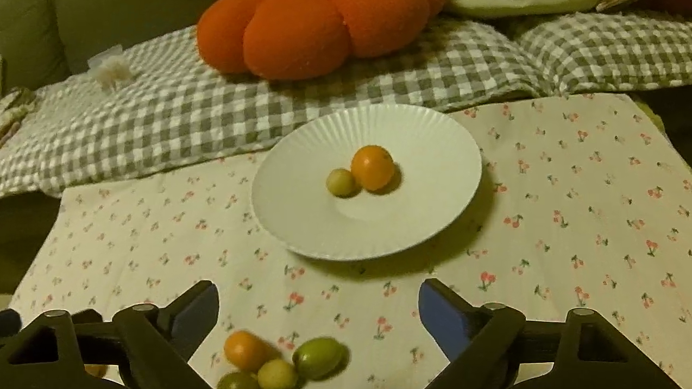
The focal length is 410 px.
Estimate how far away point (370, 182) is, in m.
0.37
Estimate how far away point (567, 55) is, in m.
0.43
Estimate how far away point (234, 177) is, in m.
0.46
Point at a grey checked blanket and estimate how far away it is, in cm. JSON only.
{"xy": [156, 118], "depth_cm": 52.0}
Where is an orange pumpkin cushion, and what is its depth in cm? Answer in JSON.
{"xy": [319, 23], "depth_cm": 43.0}
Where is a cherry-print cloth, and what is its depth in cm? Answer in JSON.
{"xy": [591, 194], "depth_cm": 30.9}
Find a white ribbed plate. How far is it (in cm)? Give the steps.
Pixel: (428, 151)
Edges: (253, 209), (481, 155)
Size in pixels = √((481 − 253)² + (209 − 155)²) = 234 px
Real size ≈ 20.5 cm
Depth = focal length × real size ÷ size in pixels = 410 × 20.5 ÷ 234 = 35.9 cm
